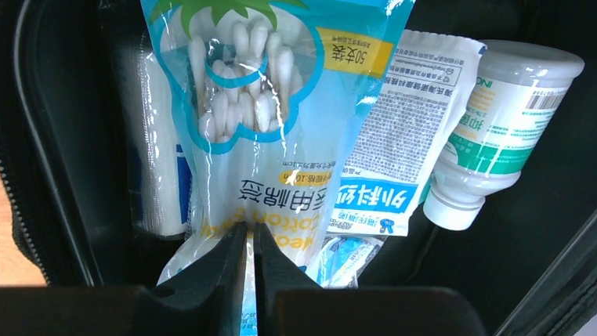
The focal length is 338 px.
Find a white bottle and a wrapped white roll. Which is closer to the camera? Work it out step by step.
White bottle: at (499, 118), depth ≈ 15.2 cm
Wrapped white roll: at (158, 156), depth ≈ 13.2 cm
Compare the depths: 13.2 < 15.2
Closer: wrapped white roll
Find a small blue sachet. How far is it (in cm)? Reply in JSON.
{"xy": [345, 254], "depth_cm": 20.9}
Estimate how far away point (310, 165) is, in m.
0.132
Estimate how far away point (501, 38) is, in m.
0.173
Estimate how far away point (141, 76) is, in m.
0.115
